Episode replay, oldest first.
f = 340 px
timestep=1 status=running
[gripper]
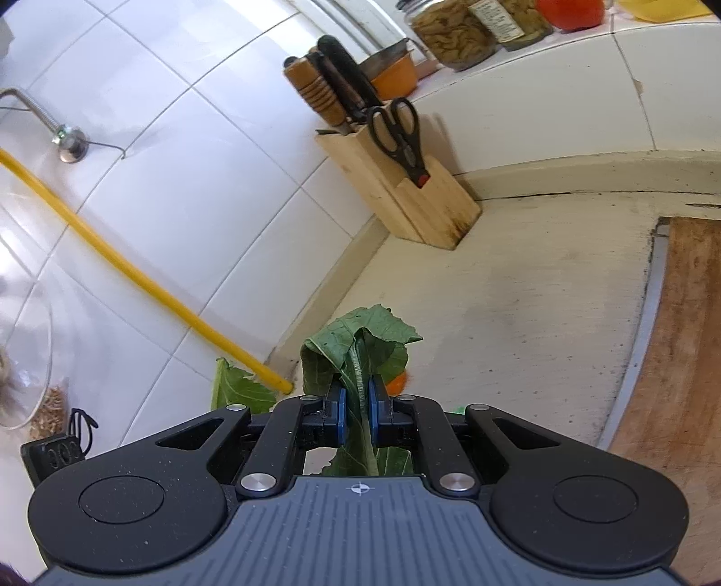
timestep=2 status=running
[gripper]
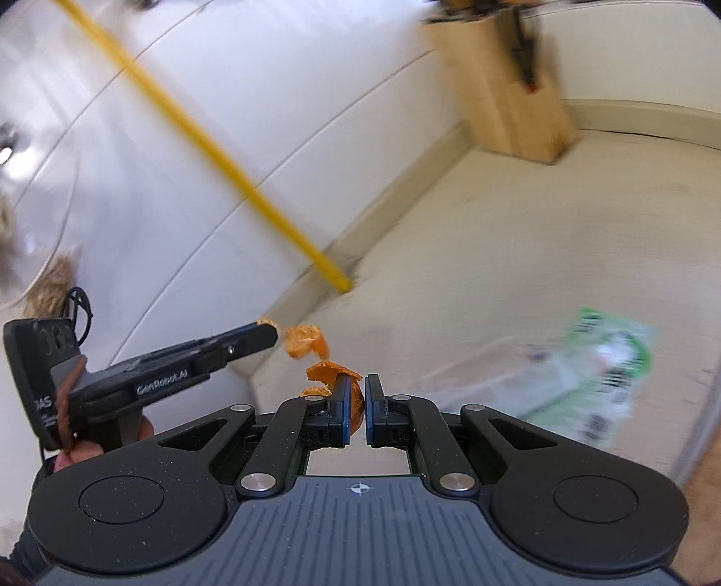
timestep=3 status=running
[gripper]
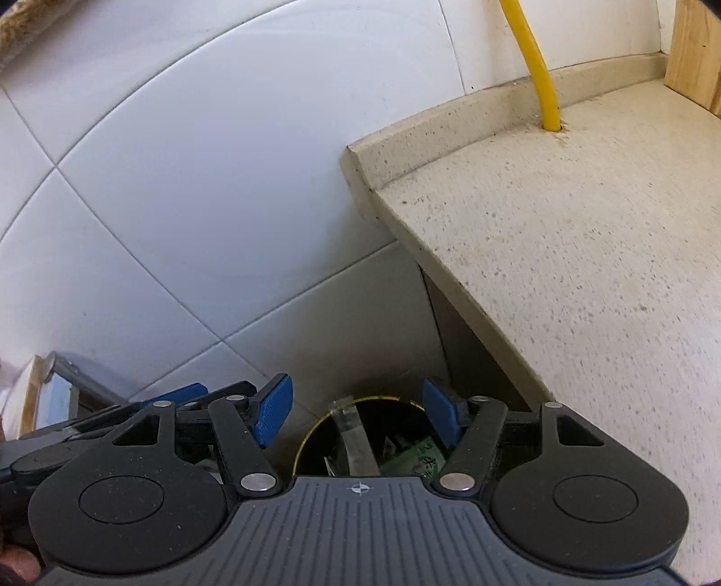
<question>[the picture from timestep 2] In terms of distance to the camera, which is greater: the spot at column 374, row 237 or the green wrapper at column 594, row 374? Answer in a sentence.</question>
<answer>Ranking the spot at column 374, row 237 and the green wrapper at column 594, row 374 by depth, the farther comes out as the spot at column 374, row 237.</answer>
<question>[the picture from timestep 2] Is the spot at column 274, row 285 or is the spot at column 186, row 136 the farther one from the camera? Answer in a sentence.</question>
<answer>Out of the spot at column 274, row 285 and the spot at column 186, row 136, the one further from the camera is the spot at column 274, row 285.</answer>
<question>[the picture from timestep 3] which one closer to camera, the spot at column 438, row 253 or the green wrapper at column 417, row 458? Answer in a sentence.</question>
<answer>Of the green wrapper at column 417, row 458 and the spot at column 438, row 253, the one nearer the lens is the spot at column 438, row 253.</answer>
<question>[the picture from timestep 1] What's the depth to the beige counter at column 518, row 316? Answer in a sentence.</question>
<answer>The camera depth at the beige counter at column 518, row 316 is 29.5 centimeters.</answer>
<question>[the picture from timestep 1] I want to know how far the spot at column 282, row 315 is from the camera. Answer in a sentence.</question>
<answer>From where the picture was taken, the spot at column 282, row 315 is about 52.5 centimeters away.</answer>
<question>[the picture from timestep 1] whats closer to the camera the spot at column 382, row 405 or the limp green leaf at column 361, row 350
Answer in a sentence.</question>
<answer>Measured from the camera, the closer of the spot at column 382, row 405 and the limp green leaf at column 361, row 350 is the spot at column 382, row 405.</answer>
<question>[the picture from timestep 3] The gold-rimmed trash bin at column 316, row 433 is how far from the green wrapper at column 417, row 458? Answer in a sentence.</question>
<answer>Measured point to point, the green wrapper at column 417, row 458 and the gold-rimmed trash bin at column 316, row 433 are 16.4 centimeters apart.</answer>
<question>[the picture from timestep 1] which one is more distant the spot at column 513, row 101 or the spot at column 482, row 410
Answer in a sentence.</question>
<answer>In terms of distance to the camera, between the spot at column 513, row 101 and the spot at column 482, row 410 the larger belongs to the spot at column 513, row 101.</answer>
